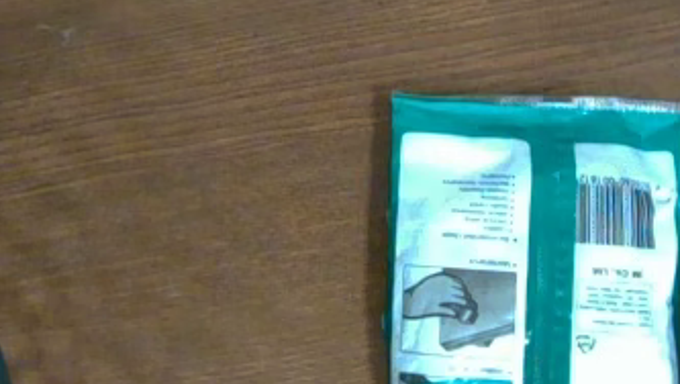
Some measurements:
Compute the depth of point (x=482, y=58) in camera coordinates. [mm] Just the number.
334
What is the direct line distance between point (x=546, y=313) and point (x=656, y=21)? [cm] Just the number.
15.8
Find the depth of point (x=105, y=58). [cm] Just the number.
35.6
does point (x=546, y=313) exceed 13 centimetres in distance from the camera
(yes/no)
yes
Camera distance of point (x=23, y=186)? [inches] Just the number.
13.9
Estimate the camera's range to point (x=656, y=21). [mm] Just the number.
327
